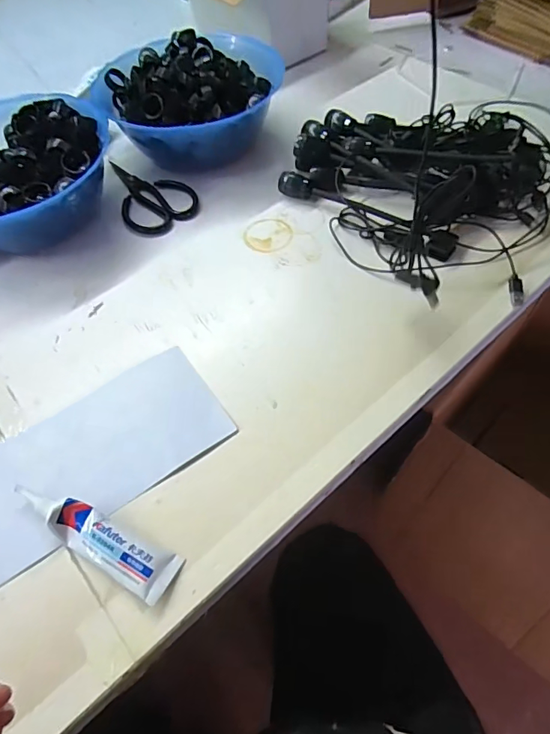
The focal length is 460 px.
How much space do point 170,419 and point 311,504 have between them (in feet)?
0.478

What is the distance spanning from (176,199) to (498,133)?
398 mm

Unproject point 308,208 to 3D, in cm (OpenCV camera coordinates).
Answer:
(4.1, -19.5, 56.4)

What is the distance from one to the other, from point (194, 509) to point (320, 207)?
0.382 m

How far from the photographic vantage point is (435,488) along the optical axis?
2.352ft

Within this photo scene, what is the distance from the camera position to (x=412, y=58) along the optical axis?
75.6cm

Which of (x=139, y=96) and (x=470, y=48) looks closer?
(x=139, y=96)

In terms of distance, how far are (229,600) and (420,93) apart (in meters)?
0.866

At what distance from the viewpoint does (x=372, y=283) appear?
1.602ft

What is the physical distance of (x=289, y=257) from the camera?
20.58 inches

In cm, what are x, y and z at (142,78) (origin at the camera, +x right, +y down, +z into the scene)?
(-16.8, -36.5, 58.2)

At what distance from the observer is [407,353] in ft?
1.445

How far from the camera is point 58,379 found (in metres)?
0.448

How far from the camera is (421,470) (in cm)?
72.8

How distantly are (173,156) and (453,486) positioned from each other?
61.2 cm

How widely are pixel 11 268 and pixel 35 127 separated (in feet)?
0.545

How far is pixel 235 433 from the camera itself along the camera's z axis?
1.341 feet

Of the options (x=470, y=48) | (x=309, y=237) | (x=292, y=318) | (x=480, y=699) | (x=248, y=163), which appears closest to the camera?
(x=292, y=318)

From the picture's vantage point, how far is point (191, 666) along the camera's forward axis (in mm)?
706

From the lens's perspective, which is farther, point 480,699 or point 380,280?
point 480,699

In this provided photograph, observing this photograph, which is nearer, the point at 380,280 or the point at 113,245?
the point at 380,280

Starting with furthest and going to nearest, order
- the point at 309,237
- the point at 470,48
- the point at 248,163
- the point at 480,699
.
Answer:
the point at 480,699 → the point at 470,48 → the point at 248,163 → the point at 309,237

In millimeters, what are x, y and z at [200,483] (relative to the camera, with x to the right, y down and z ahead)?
(-64, 99, 391)
